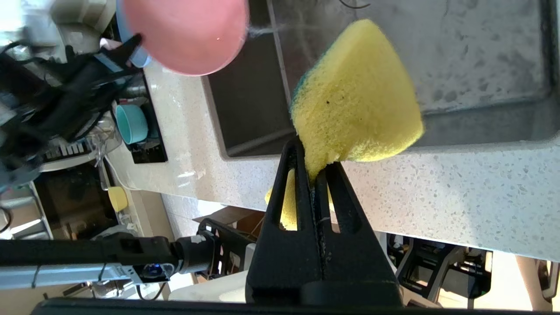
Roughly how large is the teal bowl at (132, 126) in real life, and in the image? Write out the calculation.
Real span ~ 10.9 cm
Edge pixels: (127, 105), (136, 142)
Span in pixels = sqrt((136 - 127)**2 + (142 - 105)**2) = 38 px
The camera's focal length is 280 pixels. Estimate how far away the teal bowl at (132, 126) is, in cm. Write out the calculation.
Depth = focal length * real span / span in pixels = 280 * 10.9 / 38 = 80.3 cm
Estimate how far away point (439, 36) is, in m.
0.438
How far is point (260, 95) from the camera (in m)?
0.666
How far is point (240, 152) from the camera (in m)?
0.605
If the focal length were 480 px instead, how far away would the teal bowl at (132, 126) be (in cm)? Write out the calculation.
Depth = focal length * real span / span in pixels = 480 * 10.9 / 38 = 137.7 cm
